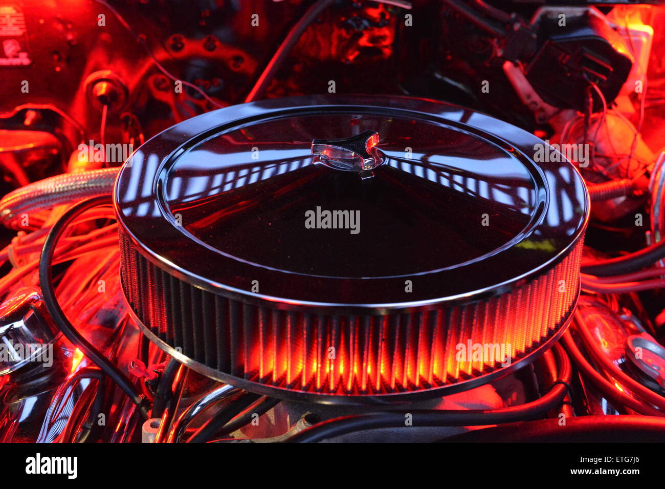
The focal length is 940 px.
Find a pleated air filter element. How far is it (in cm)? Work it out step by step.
Position in the image: (350, 245)
Edges: (121, 241), (580, 251)
Span in the image = √((580 - 121)² + (251 - 241)²) = 459 px
Actual span ≈ 32.9 cm
Depth = focal length × actual span / span in the image = 940 × 32.9 / 459 = 67.4 cm
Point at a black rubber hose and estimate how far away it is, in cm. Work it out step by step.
Position in the image: (444, 415)
Edges: (286, 440), (566, 392)
Span in the image = √((566 - 286)² + (440 - 392)²) = 284 px
Actual span ≈ 20.9 cm
Depth = focal length × actual span / span in the image = 940 × 20.9 / 284 = 69.2 cm
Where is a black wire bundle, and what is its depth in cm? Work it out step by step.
Position in the image: (61, 315)
Edges: (55, 224), (143, 417)
Span in the image = √((143 - 55)² + (417 - 224)²) = 212 px
Actual span ≈ 17.6 cm
Depth = focal length × actual span / span in the image = 940 × 17.6 / 212 = 78.0 cm
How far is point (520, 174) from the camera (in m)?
0.75
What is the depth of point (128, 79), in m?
0.98
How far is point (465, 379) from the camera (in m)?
0.65
